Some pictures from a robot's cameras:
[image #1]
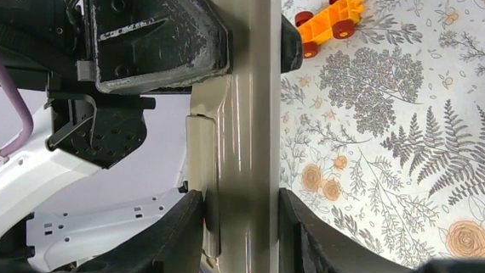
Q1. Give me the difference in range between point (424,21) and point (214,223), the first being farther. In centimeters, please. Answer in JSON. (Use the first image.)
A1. {"answer_cm": 25.6}

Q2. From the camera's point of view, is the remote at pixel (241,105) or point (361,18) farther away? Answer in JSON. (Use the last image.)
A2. {"answer": "point (361,18)"}

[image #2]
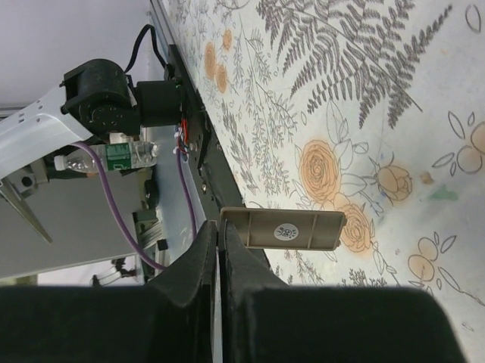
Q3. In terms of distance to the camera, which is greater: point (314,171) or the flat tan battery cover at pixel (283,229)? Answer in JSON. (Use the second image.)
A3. {"answer": "point (314,171)"}

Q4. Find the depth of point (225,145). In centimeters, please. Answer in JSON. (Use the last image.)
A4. {"answer_cm": 34.8}

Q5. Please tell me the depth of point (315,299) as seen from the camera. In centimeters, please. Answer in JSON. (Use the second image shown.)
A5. {"answer_cm": 3.3}

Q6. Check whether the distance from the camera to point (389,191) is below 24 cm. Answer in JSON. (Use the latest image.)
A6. {"answer": true}

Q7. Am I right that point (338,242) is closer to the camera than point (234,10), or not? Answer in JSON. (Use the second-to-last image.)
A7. {"answer": true}

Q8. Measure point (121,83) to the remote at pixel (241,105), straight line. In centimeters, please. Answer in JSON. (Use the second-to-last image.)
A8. {"answer_cm": 5.7}

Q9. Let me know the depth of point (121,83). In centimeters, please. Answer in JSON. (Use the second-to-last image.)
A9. {"answer_cm": 15.5}

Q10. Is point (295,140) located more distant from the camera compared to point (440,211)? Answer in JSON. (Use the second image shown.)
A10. {"answer": true}

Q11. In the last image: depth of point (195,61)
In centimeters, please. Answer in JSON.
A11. {"answer_cm": 40.9}

